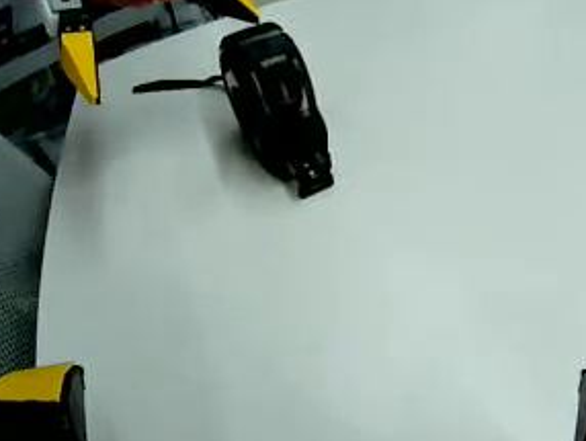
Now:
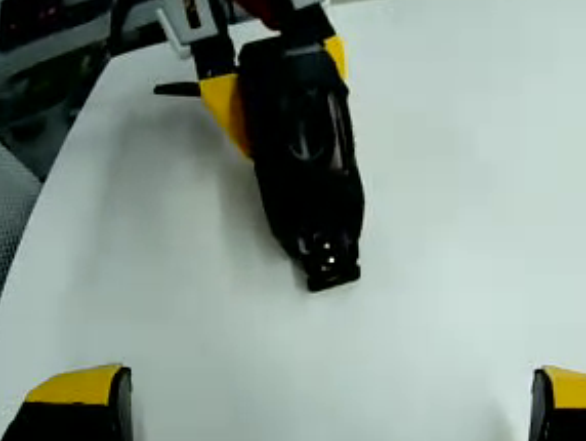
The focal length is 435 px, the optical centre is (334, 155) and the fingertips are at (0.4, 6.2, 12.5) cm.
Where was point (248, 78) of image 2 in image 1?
[227, 61]
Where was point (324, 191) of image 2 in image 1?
[298, 130]
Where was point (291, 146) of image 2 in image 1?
[269, 99]
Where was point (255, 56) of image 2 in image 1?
[238, 45]
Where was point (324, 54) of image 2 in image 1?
[283, 35]
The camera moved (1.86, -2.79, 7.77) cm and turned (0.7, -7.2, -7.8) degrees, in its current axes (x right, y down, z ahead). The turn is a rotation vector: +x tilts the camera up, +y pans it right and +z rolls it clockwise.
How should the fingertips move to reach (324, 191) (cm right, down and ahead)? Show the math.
In image 1: (298, 130)
Lens distortion: small
Corrected for the turn = (298, 130) rotated by (-0.7, 7.2, 7.8) degrees = (356, 134)
Parallax in y = 134 − 191 = -57 px
Pixels from centre = 134 − 155 = -21 px
Depth = (focal length × move down − pixels from centre × move ahead) ÷ parallax = (435 × (-2.79) − (-21) × 7.77) ÷ (-57) = (-1213.65 − (-163.17)) ÷ (-57) = -1050.48 ÷ (-57) = 18.4 cm
Right of the camera = (x − centre x) × depth ÷ focal length = (324 − 334) × 18.4 ÷ 435 = -0.4 cm
Down from the camera = (y − centre y) × depth ÷ focal length = (191 − 155) × 18.4 ÷ 435 = 1.5 cm
Offset = (right, down, depth) − fingertips = (-0.4, 1.5, 18.4) − (0.4, 6.2, 12.5) = (-0.8, -4.7, 5.9) cm
Between the fingers? no
